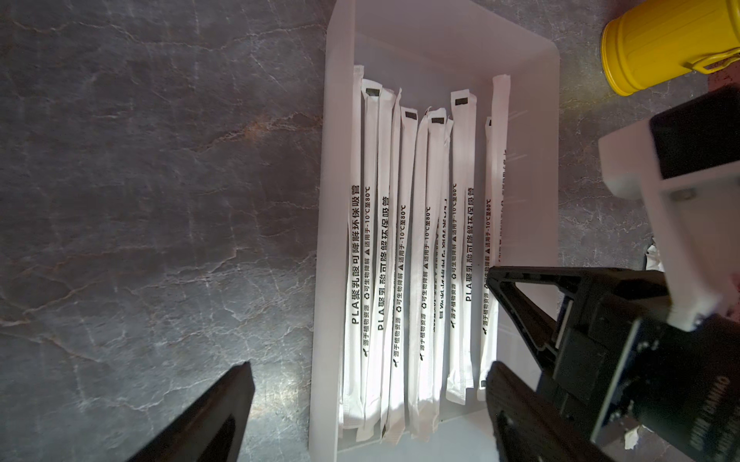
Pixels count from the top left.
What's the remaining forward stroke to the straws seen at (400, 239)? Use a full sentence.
Projected onto the approach axis, the distance from the fingertips to the straws seen at (400, 239) comes to 111mm.
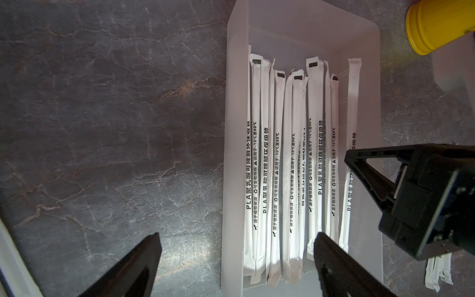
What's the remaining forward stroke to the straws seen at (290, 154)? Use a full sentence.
Projected onto the approach axis, the distance from the fingertips to the straws seen at (290, 154) comes to 113mm.
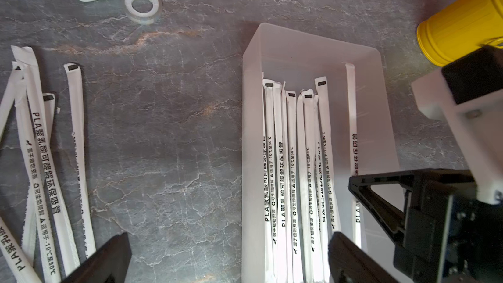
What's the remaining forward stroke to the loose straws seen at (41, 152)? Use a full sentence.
Projected onto the approach axis, the distance from the fingertips to the loose straws seen at (41, 152) comes to 96mm.
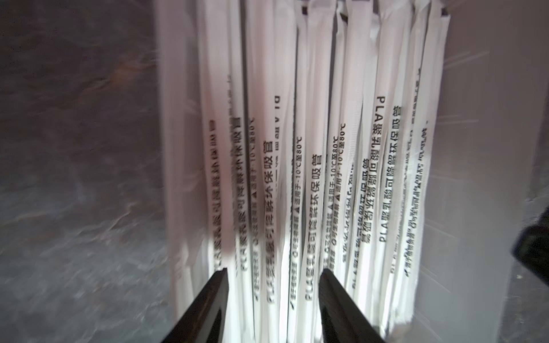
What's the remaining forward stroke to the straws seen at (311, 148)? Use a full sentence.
Projected onto the approach axis, the distance from the fingertips to the straws seen at (311, 148) comes to 47mm.
